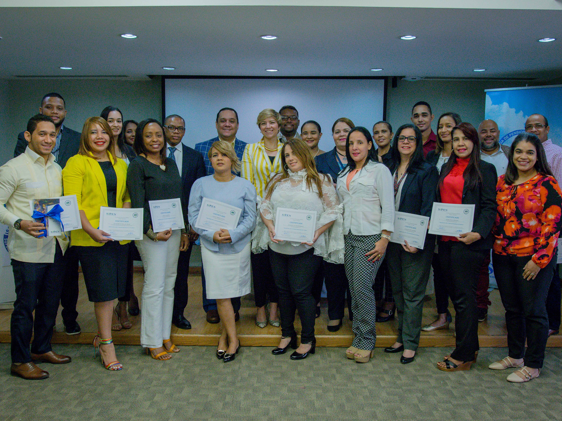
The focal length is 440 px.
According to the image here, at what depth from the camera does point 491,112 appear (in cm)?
482

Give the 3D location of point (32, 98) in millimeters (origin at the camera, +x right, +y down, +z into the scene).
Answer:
(-3229, -1461, 5693)

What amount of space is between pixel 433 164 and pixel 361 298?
3.82 ft

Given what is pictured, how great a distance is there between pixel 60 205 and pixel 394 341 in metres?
2.57

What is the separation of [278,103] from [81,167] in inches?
126

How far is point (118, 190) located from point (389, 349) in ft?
7.40

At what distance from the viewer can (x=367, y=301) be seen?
308 cm

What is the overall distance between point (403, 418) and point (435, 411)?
0.71 ft

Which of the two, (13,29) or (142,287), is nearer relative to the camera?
(13,29)

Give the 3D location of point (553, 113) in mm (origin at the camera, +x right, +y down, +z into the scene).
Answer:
(2864, -1020, 4564)

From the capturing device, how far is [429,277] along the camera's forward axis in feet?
13.2

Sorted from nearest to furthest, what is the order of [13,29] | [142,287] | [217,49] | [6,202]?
[6,202]
[13,29]
[217,49]
[142,287]

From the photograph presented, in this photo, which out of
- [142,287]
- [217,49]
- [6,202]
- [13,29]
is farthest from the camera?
[142,287]

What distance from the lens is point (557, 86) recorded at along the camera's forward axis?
176 inches

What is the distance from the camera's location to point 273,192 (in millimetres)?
3075

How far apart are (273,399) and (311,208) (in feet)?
4.03

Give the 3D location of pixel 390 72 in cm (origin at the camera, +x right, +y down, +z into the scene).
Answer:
(128, -161, 508)

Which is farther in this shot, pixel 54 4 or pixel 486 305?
pixel 486 305

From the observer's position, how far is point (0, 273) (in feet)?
13.1

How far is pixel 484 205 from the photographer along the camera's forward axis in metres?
2.79

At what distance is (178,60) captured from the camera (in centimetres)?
452

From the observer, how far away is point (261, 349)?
3.36 metres
